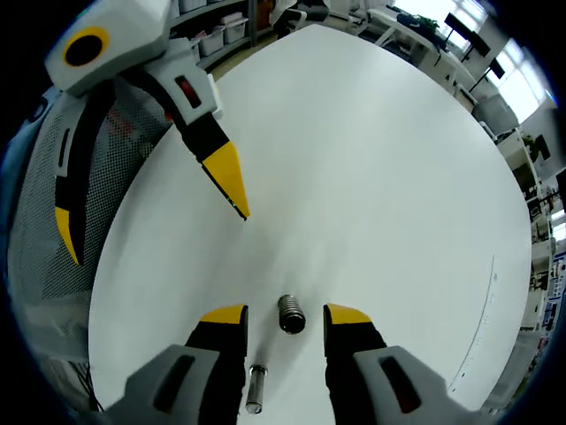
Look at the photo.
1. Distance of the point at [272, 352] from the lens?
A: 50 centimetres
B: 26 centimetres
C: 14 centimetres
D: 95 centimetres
C
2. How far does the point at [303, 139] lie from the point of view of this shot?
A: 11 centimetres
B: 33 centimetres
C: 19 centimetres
C
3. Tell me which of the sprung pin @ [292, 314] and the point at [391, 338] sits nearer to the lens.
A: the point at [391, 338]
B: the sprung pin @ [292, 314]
B
